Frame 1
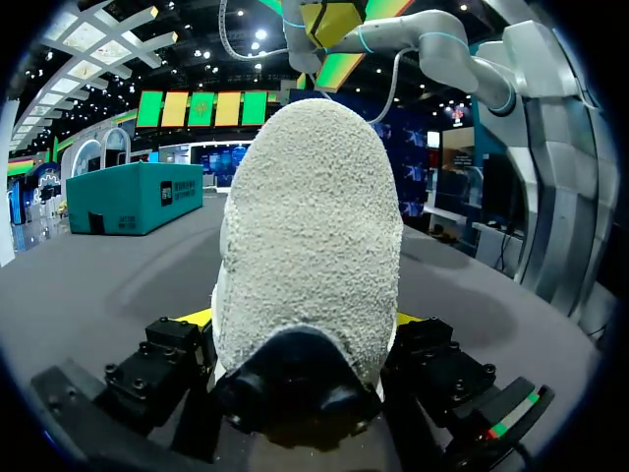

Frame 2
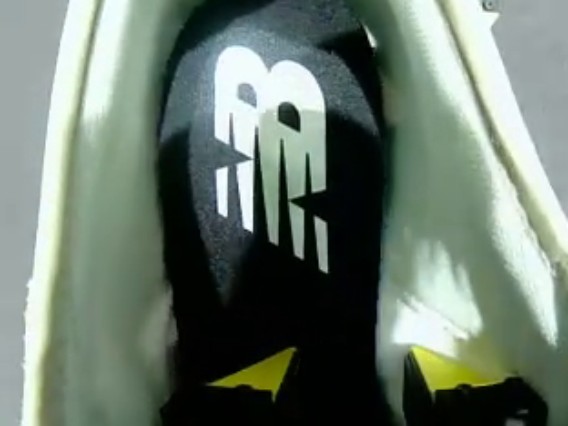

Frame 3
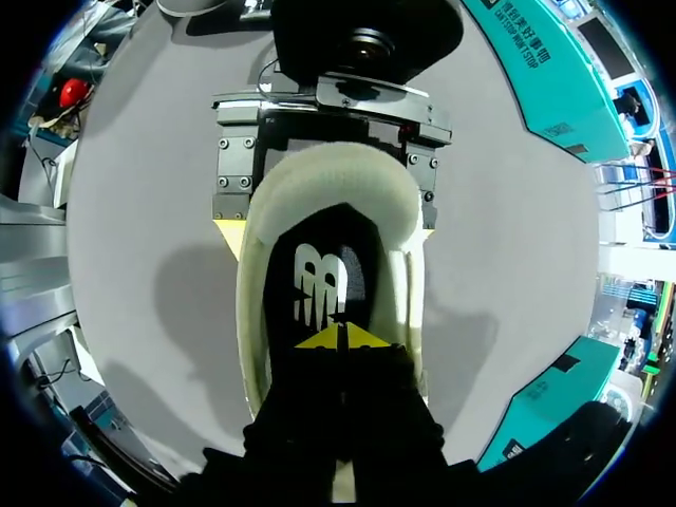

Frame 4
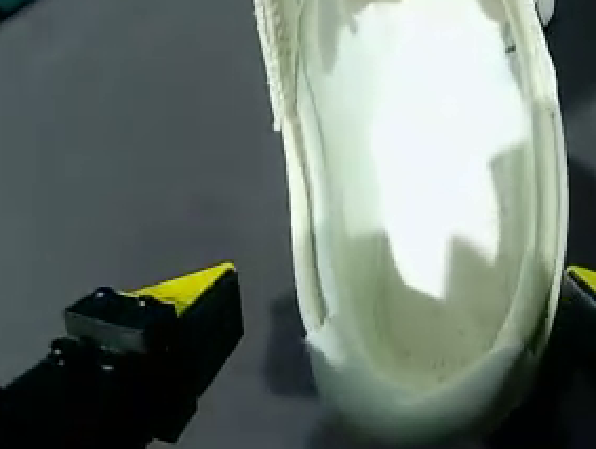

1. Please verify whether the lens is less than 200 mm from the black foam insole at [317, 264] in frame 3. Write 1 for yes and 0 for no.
1
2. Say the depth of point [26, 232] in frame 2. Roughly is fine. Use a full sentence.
Point [26, 232] in frame 2 is at a depth of 151 mm.
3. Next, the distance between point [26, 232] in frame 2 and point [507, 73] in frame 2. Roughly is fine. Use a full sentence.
The straight-line distance between point [26, 232] in frame 2 and point [507, 73] in frame 2 is 221 mm.
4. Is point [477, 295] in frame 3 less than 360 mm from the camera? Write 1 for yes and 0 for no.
1
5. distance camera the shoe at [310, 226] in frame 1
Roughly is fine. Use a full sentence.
From where the picture was taken, the shoe at [310, 226] in frame 1 is about 67 mm away.
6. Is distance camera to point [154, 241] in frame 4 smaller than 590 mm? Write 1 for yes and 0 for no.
1
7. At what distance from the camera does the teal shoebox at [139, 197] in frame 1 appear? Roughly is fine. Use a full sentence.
The z-distance from the camera to the teal shoebox at [139, 197] in frame 1 is 290 mm.
